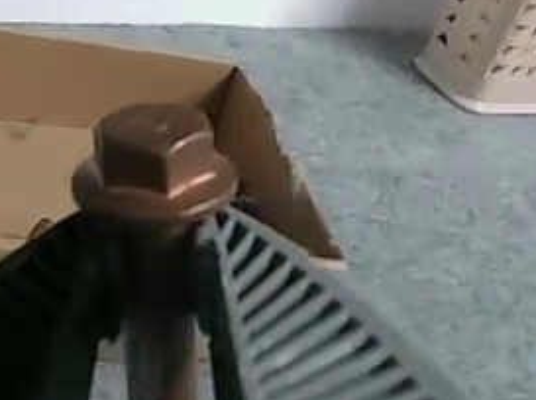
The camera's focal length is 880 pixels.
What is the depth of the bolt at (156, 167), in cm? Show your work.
Real span ≈ 1.6 cm
Edges: (156, 104), (156, 226)
Apparent span = 226 - 104 = 122 px
Depth = focal length × real span / apparent span = 880 × 1.6 / 122 = 11.5 cm
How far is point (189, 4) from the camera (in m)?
0.592
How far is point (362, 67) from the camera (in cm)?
61.6
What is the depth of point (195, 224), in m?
0.112
